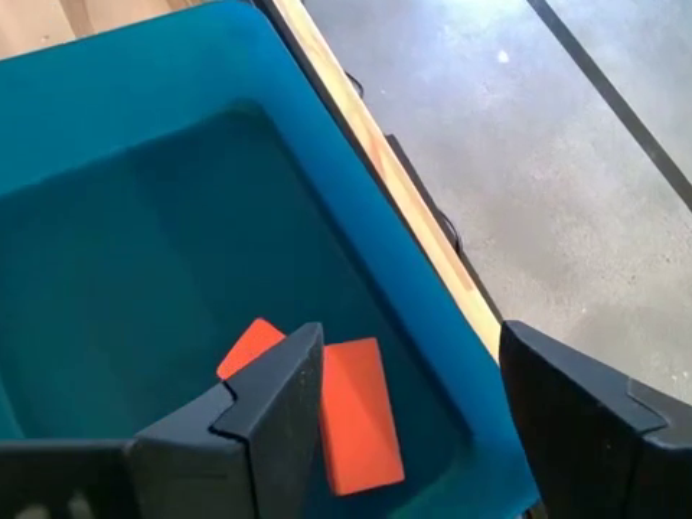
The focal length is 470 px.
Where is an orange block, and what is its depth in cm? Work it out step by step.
Pixel: (358, 424)
Opposite edges: (341, 344), (368, 487)
Span in the image = √((368 - 341)² + (487 - 344)²) = 146 px
True span ≈ 6.0 cm
Distance from the camera = focal length × true span / span in the image = 470 × 6.0 / 146 = 19.3 cm
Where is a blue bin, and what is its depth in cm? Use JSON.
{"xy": [147, 206], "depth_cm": 24.8}
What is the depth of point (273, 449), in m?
0.070
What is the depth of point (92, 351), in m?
0.218
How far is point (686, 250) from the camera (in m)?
1.410
